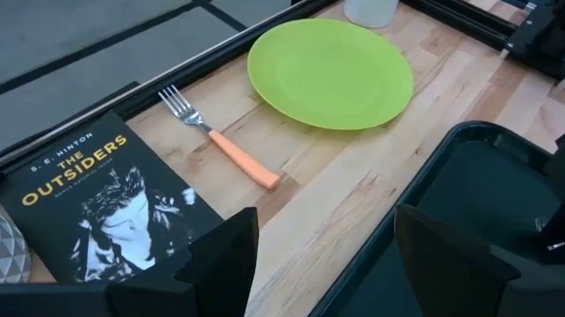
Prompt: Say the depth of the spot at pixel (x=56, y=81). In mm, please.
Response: The spot at pixel (x=56, y=81) appears at a camera distance of 1846mm.

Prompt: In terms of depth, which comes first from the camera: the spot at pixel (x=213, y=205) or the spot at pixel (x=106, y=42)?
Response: Between the spot at pixel (x=213, y=205) and the spot at pixel (x=106, y=42), the one that comes first in depth is the spot at pixel (x=213, y=205).

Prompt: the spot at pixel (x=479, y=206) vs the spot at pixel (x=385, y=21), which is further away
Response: Ranking the spot at pixel (x=479, y=206) and the spot at pixel (x=385, y=21) by depth, the farther comes out as the spot at pixel (x=385, y=21).

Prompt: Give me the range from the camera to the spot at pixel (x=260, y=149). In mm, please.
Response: Seen from the camera, the spot at pixel (x=260, y=149) lies at a depth of 409mm.

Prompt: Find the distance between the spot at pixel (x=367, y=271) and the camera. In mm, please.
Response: The camera sees the spot at pixel (x=367, y=271) at a depth of 321mm.

